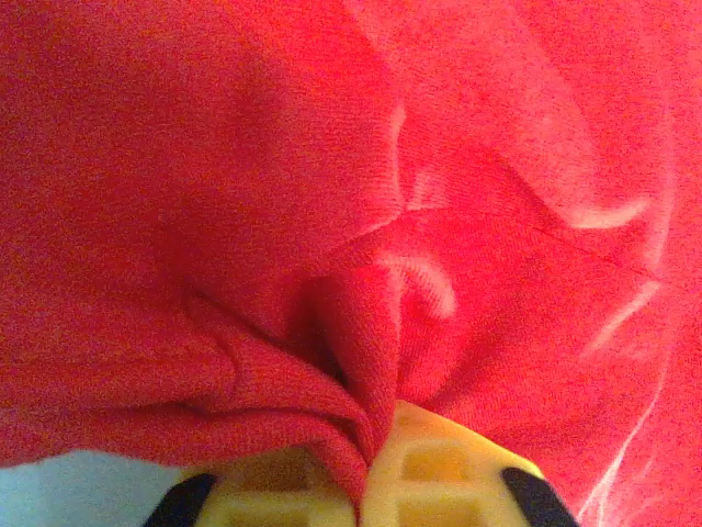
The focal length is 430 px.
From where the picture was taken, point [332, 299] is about 7.3 cm away.
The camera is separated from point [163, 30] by 6.5 cm.
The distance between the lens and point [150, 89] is 6.6 cm.
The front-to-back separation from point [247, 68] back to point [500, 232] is 2.5 cm.
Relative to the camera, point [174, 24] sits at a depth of 6.5 cm.
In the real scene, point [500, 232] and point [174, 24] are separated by 7.2 cm, point to point.
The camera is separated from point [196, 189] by 6.9 cm.
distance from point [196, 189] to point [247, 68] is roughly 2.1 cm
